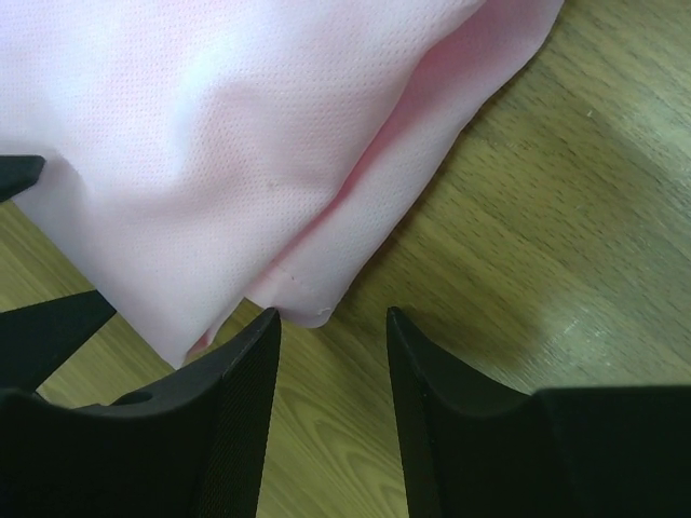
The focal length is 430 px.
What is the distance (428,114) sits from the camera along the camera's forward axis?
0.11 metres

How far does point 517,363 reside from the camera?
139 millimetres

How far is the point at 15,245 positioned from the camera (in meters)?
0.24

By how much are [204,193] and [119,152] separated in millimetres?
31

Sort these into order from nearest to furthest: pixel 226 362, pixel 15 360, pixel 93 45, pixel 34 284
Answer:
pixel 226 362 < pixel 93 45 < pixel 15 360 < pixel 34 284

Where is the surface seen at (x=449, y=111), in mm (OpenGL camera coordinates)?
(27, 39, -111)

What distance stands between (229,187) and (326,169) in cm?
3.0

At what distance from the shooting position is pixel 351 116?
10.2cm

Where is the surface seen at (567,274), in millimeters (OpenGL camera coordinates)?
(64, -4, -123)

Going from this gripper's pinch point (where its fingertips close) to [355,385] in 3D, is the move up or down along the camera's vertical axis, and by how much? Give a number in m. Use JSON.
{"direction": "down", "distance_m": 0.031}

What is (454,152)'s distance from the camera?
12.4 centimetres

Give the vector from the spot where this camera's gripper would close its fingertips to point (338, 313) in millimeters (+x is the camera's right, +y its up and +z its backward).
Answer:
(2, 0, -13)

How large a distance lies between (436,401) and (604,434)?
0.04 meters

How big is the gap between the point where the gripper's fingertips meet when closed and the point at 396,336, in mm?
35

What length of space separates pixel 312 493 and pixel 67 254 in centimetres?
15.4

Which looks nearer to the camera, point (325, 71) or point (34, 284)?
point (325, 71)

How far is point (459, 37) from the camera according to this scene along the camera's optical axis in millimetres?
102

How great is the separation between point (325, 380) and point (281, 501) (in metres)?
0.09

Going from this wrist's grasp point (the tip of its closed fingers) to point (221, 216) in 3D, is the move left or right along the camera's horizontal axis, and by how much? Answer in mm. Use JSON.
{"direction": "left", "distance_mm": 32}

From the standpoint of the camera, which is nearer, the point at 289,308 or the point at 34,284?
the point at 289,308

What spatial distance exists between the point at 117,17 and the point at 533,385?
0.561 feet

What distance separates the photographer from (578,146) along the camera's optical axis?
4.35 inches

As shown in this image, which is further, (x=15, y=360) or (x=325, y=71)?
(x=15, y=360)

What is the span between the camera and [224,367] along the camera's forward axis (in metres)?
0.09

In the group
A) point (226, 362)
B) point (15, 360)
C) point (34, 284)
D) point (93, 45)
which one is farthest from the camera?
point (34, 284)

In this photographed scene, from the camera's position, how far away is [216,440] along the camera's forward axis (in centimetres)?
7.9

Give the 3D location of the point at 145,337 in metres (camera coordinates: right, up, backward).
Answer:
(-0.076, -0.028, -0.158)
